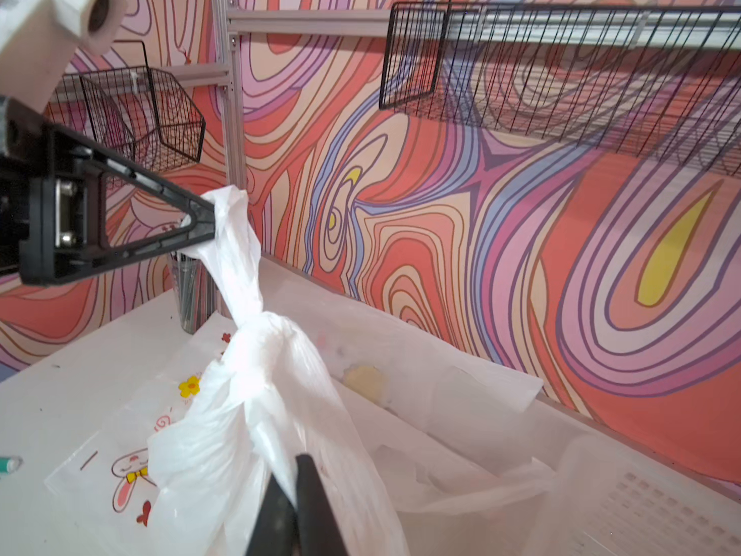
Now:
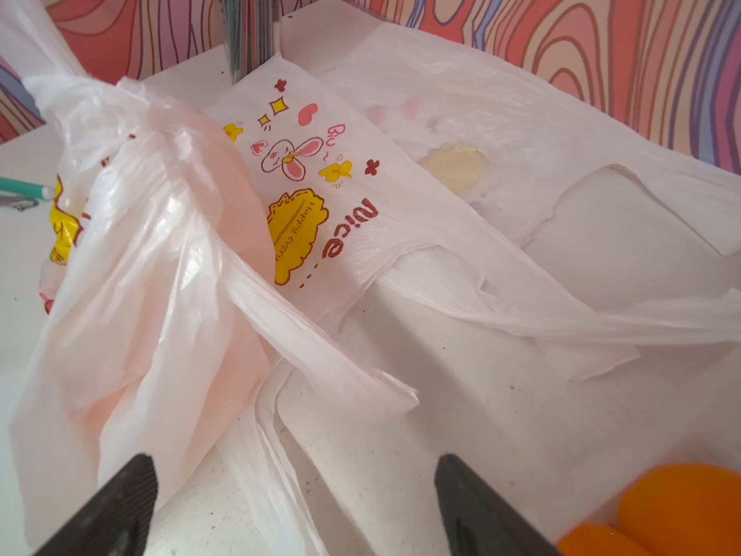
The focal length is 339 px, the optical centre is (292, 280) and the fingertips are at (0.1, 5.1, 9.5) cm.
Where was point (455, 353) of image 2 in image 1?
[409, 545]
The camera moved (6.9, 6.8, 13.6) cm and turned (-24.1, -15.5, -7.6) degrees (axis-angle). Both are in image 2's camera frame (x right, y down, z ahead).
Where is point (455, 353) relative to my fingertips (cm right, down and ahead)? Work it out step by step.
Match in image 1: (409, 545)
Lens distortion: small, but non-square pixels can throw off triangulation
Depth by eye ~ 27.7 cm
Right of the camera ~ 13.3 cm
Down from the camera ~ 5.6 cm
From the fingertips = (right, down, depth) - fingertips = (13.3, 5.6, 27.7) - (0.1, 5.1, 9.5) = (13.2, 0.5, 18.2) cm
Between the fingers? no
